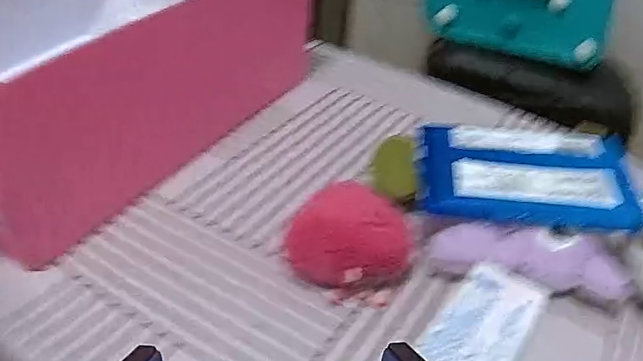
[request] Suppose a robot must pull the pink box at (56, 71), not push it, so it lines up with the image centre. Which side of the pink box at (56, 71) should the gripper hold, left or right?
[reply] right
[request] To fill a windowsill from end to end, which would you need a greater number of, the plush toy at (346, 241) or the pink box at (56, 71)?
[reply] the plush toy
